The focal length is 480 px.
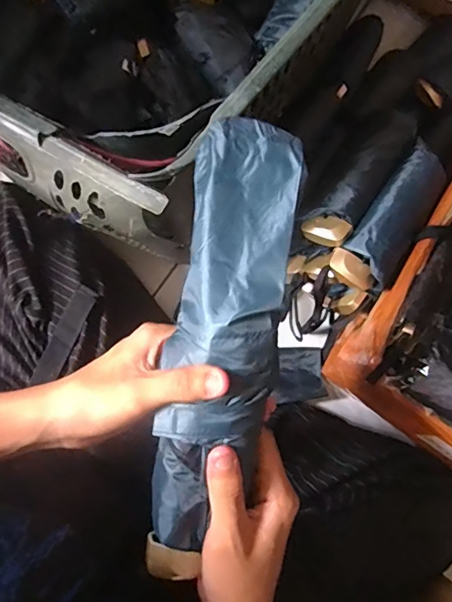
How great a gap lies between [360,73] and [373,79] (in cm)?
2.0

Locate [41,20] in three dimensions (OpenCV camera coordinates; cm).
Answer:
(-19.7, -30.0, 50.8)

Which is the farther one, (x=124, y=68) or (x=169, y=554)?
(x=124, y=68)

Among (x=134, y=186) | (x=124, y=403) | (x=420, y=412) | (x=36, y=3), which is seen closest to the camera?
(x=124, y=403)

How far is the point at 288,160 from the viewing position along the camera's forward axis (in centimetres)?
29.7

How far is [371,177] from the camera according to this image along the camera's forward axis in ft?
1.716

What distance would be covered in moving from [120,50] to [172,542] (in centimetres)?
46.5

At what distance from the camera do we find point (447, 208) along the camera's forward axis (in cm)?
50.1

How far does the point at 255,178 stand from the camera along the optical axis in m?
0.298

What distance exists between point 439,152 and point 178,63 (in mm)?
384

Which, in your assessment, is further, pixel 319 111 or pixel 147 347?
pixel 319 111

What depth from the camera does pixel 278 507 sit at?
300 mm

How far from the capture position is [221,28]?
0.483m

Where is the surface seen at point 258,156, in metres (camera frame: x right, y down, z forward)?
(0.020, -0.090, 0.300)

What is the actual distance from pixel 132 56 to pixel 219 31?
3.78 inches

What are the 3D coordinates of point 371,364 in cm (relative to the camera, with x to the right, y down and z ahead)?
(13.9, 6.1, 46.8)

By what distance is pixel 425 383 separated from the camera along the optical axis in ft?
1.439

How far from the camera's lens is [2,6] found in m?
0.498

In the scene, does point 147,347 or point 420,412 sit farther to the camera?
point 420,412

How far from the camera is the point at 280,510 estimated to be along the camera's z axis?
0.300m

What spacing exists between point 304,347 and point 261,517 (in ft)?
1.193

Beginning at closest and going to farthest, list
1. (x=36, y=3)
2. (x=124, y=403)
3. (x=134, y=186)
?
(x=124, y=403), (x=134, y=186), (x=36, y=3)

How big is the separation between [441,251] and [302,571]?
1.157 ft
